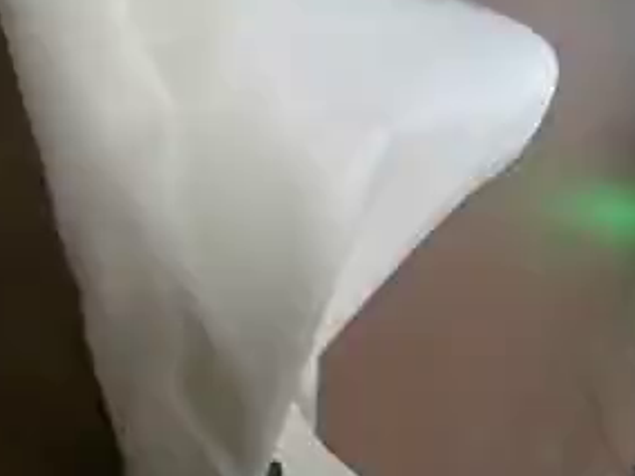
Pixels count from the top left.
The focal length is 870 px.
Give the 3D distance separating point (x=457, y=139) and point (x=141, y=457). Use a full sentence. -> A string stretched from point (x=457, y=139) to point (x=141, y=457) would measure 7.2 cm.
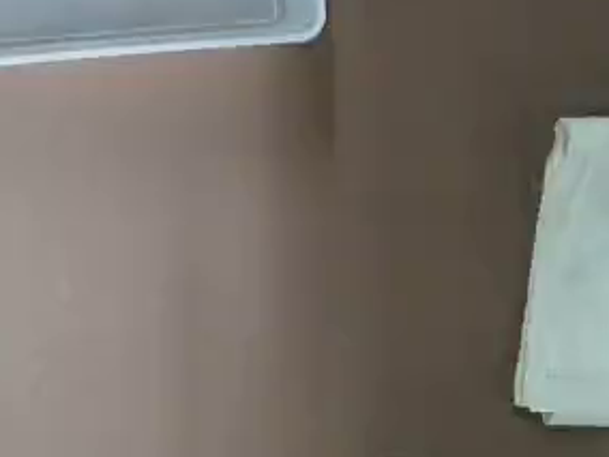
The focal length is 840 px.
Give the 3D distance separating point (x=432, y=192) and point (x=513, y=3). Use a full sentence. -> A string stretched from point (x=432, y=192) to point (x=513, y=3) would measure 14.6 cm.
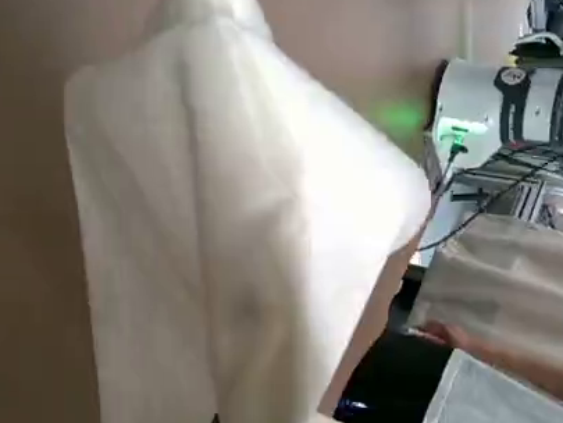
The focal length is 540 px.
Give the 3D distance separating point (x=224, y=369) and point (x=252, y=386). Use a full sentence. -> A string stretched from point (x=224, y=369) to point (x=252, y=386) would measure 0.8 cm.
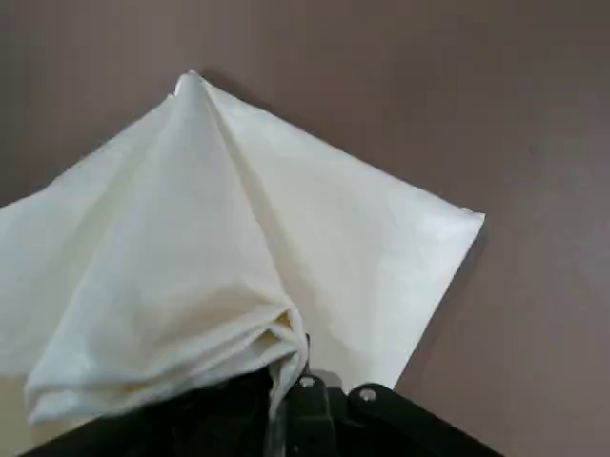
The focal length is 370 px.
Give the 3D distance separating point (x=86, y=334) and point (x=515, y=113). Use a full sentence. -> A string stretched from point (x=86, y=334) to point (x=515, y=113) would measure 22.7 cm.
